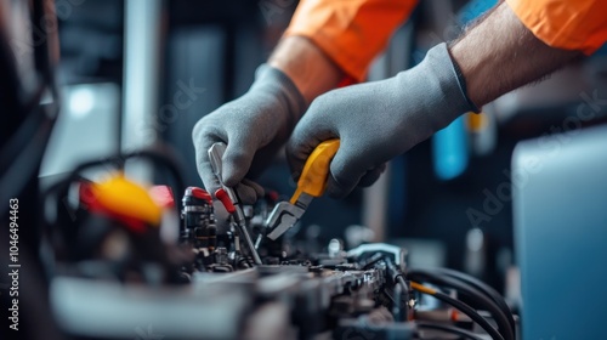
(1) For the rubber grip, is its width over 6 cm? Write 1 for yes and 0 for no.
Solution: 0
